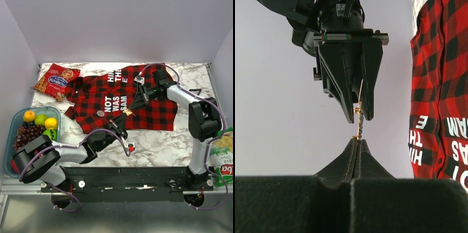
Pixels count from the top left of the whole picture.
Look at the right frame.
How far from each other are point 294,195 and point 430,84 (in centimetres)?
49.4

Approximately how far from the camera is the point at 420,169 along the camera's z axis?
444 millimetres

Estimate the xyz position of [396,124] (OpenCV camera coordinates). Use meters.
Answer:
(0.156, 0.028, 0.650)

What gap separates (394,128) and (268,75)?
1.560ft

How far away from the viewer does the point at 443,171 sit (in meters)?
0.376

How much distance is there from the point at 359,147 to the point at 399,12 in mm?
679

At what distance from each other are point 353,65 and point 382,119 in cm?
44.6

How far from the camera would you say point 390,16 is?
2.159 feet

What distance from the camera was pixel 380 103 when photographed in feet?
2.153

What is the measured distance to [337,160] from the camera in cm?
9.9

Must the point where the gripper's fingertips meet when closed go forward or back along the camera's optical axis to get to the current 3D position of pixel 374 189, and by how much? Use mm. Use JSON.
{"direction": "back", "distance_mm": 117}

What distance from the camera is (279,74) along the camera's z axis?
0.683 m

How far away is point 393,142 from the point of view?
65.0 centimetres

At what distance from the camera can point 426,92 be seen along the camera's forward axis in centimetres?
49.2

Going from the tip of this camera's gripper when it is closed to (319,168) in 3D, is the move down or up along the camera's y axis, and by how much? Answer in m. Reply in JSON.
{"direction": "down", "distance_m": 0.160}

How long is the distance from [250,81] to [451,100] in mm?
652

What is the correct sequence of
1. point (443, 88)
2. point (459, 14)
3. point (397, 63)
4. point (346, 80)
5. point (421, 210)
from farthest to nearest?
point (397, 63), point (443, 88), point (459, 14), point (346, 80), point (421, 210)

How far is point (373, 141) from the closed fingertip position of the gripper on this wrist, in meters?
0.515

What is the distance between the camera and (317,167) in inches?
26.21

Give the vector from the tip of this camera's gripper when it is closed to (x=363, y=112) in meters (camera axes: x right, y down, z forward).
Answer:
(0.006, -0.025, 0.036)

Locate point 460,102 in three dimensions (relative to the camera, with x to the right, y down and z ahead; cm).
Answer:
(16.8, -2.2, 28.1)

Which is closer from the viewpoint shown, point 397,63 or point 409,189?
point 409,189

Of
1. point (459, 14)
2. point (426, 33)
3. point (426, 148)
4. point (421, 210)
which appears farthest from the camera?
point (426, 33)

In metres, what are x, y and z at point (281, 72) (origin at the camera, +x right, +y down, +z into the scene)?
(-0.241, -0.153, 0.682)

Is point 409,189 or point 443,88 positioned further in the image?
point 443,88

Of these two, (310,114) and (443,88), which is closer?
(443,88)

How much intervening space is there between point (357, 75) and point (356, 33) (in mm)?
48
